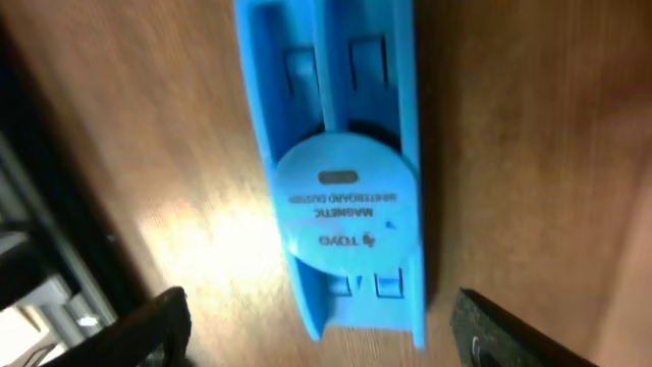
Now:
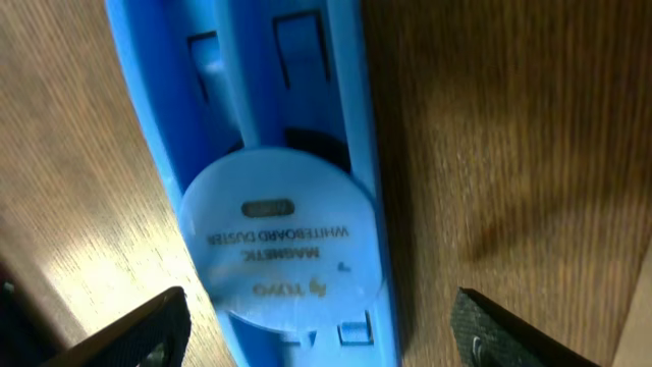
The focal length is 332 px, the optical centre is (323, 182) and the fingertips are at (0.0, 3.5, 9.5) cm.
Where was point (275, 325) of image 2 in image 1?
[332, 269]
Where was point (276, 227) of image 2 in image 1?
[343, 192]
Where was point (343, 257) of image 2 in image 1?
[390, 218]
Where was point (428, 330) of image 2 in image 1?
[448, 292]
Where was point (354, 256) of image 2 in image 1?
[398, 217]
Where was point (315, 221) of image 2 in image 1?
[372, 189]
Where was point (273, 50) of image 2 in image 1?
[348, 62]
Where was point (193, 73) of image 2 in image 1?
[285, 76]
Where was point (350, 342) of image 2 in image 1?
[385, 295]
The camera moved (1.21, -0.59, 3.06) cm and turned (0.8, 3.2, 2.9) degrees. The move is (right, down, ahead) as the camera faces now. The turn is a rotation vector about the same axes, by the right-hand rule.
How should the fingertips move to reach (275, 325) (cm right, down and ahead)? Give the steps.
Match in image 1: (332, 269)
Lens distortion: small
Corrected for the turn = (332, 269) rotated by (-0.8, -3.2, -2.9) degrees = (318, 274)
Shift in y = 274 - 325 = -51 px
Pixels from centre = 274 - 182 = 92 px
Depth = (focal length · move down - pixels from centre · move ahead) / shift = (332 · (-0.59) - 92 · 3.06) / (-51) = (-195.88 - 281.52) / (-51) = -477.4 / (-51) = 9.4 cm
Right of the camera = (x - centre x) · depth / focal length = (275 - 323) · 9.4 / 332 = -1.4 cm
Down from the camera = (y - centre y) · depth / focal length = (325 - 182) · 9.4 / 332 = 4.0 cm
Offset = (right, down, depth) - fingertips = (-1.4, 4.0, 9.4) - (0.0, 3.5, 9.5) = (-1.4, 0.5, -0.1) cm
Is that point where the fingertips would close? yes
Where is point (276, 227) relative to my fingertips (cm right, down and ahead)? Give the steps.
Match in image 1: (343, 192)
Lens distortion: small
Corrected for the turn = (343, 192) rotated by (-0.8, -3.2, -2.9) degrees = (325, 196)
Shift in x = 325 - 276 = 49 px
Pixels from centre = 325 - 323 = 2 px
Depth = (focal length · move right - pixels from centre · move ahead) / shift = (332 · 1.21 - 2 · 3.06) / 49 = (401.72 - 6.12) / 49 = 395.6 / 49 = 8.1 cm
Right of the camera = (x - centre x) · depth / focal length = (276 - 323) · 8.1 / 332 = -1.1 cm
Down from the camera = (y - centre y) · depth / focal length = (227 - 182) · 8.1 / 332 = 1.1 cm
Offset = (right, down, depth) - fingertips = (-1.1, 1.1, 8.1) - (0.0, 3.5, 9.5) = (-1.1, -2.4, -1.4) cm
Is that point where the fingertips would close? no
